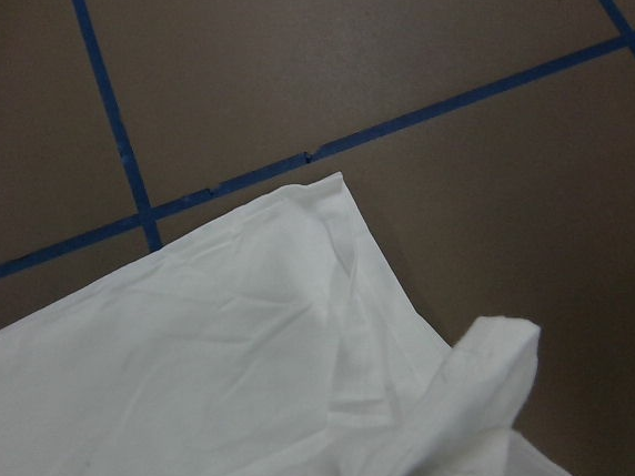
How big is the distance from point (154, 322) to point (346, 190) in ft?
0.53

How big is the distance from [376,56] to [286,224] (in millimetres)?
153

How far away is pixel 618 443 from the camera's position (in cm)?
31.6

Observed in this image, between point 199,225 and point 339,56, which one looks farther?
point 339,56

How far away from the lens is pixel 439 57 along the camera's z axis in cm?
39.8

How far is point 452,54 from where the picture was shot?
39.9 centimetres

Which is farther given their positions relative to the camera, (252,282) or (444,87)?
(444,87)

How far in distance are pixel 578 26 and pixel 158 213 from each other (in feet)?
1.16

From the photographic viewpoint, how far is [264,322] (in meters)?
0.34

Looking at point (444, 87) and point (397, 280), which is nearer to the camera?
point (397, 280)

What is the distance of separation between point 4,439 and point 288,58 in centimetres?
33.4

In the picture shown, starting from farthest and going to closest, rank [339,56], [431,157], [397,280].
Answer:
[339,56], [431,157], [397,280]

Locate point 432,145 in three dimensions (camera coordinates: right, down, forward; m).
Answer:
(0.084, -0.067, 0.376)

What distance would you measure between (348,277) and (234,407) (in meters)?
0.11

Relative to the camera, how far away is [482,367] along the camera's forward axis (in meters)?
0.18

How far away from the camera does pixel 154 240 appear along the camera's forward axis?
36.3 centimetres

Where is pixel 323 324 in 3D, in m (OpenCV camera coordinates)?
(0.004, 0.058, 0.341)

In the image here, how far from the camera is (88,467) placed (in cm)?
32.0

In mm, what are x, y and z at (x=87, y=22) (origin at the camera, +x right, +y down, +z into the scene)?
(-191, -178, 422)

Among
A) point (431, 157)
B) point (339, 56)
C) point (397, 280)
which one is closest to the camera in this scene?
point (397, 280)

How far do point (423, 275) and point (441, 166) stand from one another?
0.08m

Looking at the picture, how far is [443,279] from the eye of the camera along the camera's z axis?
34.8 cm

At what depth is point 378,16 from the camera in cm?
41.1
